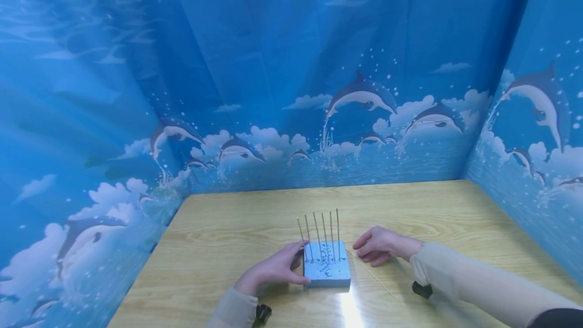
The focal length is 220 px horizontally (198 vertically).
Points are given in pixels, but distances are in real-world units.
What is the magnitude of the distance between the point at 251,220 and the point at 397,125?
54.1cm

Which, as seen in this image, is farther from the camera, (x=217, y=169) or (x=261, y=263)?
(x=217, y=169)

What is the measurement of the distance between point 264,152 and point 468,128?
1.985 feet

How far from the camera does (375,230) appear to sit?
52.1 cm

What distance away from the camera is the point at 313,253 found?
51.5cm

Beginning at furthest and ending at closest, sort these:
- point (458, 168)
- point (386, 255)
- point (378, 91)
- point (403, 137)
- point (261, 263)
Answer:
point (458, 168), point (403, 137), point (378, 91), point (386, 255), point (261, 263)

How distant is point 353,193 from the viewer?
2.389ft

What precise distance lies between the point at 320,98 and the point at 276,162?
26.0 cm

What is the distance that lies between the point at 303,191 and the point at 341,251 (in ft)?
0.948

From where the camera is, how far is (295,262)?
1.786ft

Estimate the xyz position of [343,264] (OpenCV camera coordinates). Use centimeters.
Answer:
(11.6, 25.1, 48.8)

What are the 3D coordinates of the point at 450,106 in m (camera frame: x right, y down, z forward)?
(0.433, -0.175, 0.590)

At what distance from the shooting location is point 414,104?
0.594m

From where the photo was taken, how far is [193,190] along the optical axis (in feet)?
2.683

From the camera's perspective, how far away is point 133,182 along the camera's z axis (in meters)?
0.589

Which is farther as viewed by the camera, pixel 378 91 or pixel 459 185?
pixel 459 185

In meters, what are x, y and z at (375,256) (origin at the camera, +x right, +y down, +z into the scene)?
(0.202, 0.248, 0.524)

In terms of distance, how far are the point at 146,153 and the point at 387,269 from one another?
2.306ft

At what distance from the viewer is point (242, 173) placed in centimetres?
72.9

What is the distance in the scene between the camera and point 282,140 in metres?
0.650

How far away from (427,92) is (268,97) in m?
0.423

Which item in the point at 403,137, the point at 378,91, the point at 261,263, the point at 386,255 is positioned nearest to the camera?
the point at 261,263

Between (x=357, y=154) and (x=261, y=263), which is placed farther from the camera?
(x=357, y=154)
